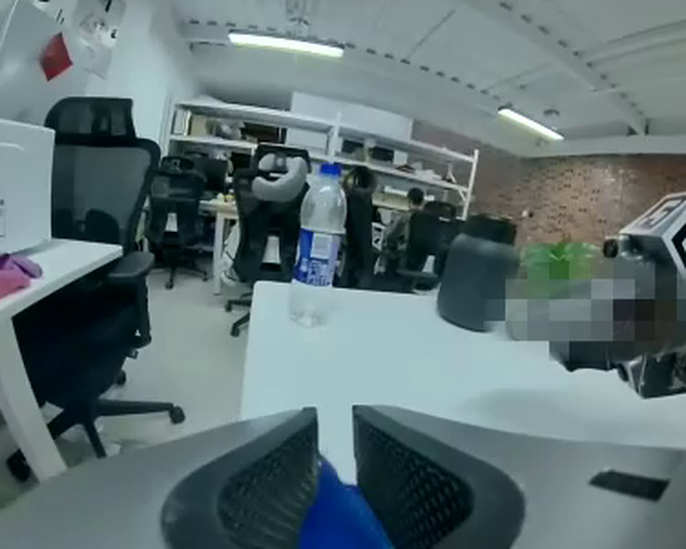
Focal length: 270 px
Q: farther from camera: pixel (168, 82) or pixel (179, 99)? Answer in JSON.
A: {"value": "pixel (179, 99)"}
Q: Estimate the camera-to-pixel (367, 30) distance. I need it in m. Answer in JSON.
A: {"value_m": 2.36}
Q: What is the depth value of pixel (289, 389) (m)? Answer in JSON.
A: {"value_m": 0.26}
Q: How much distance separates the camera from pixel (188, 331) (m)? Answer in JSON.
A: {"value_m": 1.65}
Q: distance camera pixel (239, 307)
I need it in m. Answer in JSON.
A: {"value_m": 2.13}
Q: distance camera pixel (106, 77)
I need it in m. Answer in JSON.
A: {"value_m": 1.20}
